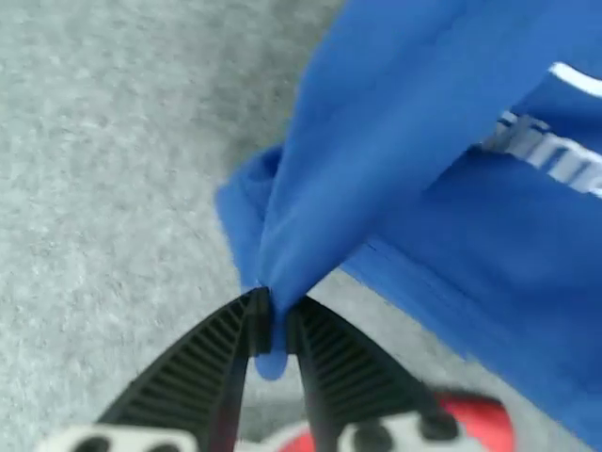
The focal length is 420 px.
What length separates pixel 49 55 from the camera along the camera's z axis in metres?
0.20

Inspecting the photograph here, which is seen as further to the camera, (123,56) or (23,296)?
(23,296)

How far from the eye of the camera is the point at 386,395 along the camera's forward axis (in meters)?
0.09

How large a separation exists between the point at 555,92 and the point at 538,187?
0.03 meters

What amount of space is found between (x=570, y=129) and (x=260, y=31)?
0.12 meters

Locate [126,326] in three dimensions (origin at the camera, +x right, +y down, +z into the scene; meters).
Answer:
(-0.093, 0.053, 0.228)

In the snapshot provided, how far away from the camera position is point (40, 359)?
25.1 cm

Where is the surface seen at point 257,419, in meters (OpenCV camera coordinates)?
(-0.022, 0.099, 0.219)

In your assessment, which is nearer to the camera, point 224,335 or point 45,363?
point 224,335

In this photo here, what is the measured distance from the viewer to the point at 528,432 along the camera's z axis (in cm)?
18.2

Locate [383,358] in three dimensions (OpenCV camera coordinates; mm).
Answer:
(19, 30, 97)

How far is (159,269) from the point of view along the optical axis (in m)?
0.21

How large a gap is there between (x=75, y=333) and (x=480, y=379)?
21.0cm

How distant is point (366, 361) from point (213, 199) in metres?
0.12

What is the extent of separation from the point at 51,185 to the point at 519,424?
0.820 feet

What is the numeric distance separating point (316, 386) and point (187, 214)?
5.12 inches

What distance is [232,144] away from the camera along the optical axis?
0.618 ft

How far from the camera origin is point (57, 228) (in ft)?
0.74

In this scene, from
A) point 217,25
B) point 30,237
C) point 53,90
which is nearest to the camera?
point 217,25

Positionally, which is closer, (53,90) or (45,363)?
(53,90)

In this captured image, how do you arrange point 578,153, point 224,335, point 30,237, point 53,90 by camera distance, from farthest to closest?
point 30,237
point 53,90
point 578,153
point 224,335

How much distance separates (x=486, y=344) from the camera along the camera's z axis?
0.16 meters

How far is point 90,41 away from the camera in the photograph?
0.645ft
